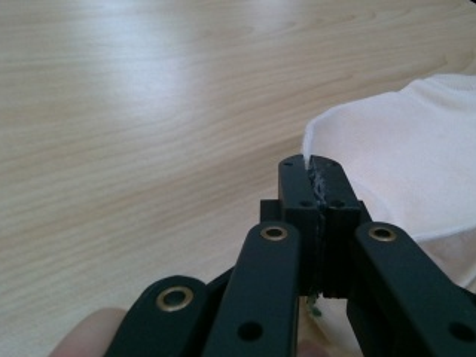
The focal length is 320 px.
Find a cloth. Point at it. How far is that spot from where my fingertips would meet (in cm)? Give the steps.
Where the fingertips would meet: pixel (304, 197), depth ≈ 11.2 cm
Cloth: pixel (436, 146), depth ≈ 14.8 cm
Forward = object depth - fingertip depth = 14.8 - 11.2 = 3.6 cm
Right of the fingertips ≈ 6.4 cm
Down from the fingertips ≈ -2.1 cm
Straight-line distance = √(forward² + right² + down²) = √(3.6² + 6.4² + (-2.1)²) = 7.6 cm
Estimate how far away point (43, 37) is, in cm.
23.3
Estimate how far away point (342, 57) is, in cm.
30.3
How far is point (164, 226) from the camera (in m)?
0.156
